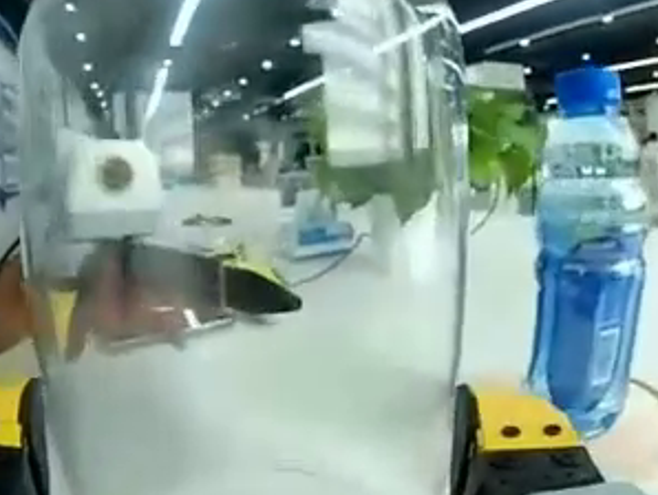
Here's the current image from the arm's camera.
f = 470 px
Of the two, the Mizone bottle seen at (x=592, y=248) and the point at (x=570, y=25), the farther is the point at (x=570, y=25).
Comparing how far the point at (x=603, y=140) and the point at (x=555, y=32) are from the camera, the nearer is the point at (x=603, y=140).
The estimated depth of the point at (x=637, y=151) from the camera is 0.22 m.
